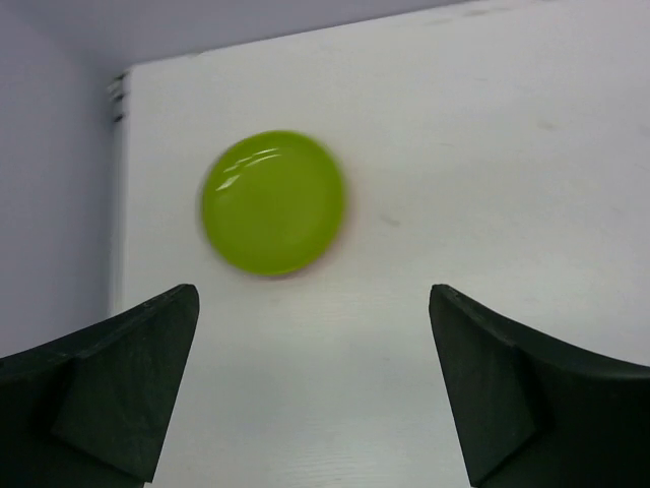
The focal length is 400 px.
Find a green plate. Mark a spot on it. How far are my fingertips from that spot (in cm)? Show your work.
Where the fingertips would meet: pixel (312, 293), depth ~ 14.9 cm
Green plate: pixel (274, 192), depth ~ 40.3 cm
Forward = object depth - fingertip depth = 40.3 - 14.9 = 25.4 cm
Right of the fingertips ~ -4.8 cm
Down from the fingertips ~ -7.4 cm
Distance = sqrt(forward**2 + right**2 + down**2) = sqrt(25.4**2 + (-4.8)**2 + (-7.4)**2) = 26.9 cm
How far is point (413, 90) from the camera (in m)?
0.419
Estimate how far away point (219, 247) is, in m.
0.405
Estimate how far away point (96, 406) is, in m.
0.086
